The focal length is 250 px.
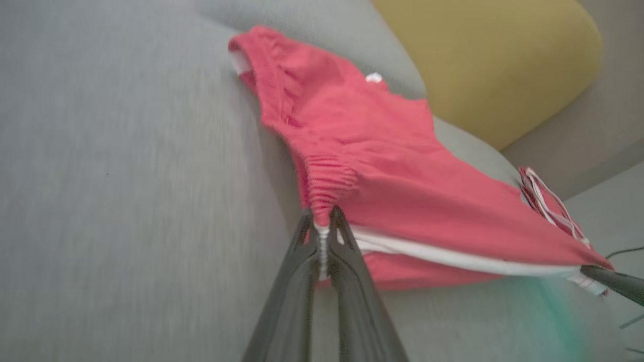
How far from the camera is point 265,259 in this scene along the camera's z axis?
0.123 m

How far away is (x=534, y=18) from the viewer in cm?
52.9

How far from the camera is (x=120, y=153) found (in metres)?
0.116

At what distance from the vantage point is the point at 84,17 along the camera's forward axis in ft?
0.514

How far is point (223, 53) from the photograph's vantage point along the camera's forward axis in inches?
8.20

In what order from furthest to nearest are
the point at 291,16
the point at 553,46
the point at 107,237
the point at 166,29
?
the point at 553,46, the point at 291,16, the point at 166,29, the point at 107,237

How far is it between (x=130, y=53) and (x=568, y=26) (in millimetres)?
790

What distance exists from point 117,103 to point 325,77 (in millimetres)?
151

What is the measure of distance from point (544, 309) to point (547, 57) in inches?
22.81

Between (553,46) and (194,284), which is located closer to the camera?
(194,284)

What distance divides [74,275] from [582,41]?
0.874 metres

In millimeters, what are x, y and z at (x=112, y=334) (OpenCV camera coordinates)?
(-74, 50, 82)

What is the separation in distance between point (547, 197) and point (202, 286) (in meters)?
0.513

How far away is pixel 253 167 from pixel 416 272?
0.393ft

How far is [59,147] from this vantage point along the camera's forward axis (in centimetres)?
10.4

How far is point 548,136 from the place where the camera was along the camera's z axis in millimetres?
715

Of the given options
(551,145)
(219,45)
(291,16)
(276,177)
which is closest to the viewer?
(276,177)

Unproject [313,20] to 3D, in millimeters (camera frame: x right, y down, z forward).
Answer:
(-17, -337, 473)

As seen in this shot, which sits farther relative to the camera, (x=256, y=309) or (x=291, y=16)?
(x=291, y=16)

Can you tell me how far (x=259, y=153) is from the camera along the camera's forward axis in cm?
15.9

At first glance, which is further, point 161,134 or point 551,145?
point 551,145

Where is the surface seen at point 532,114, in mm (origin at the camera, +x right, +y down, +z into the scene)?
(588, -217, 663)

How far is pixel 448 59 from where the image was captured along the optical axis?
690 millimetres
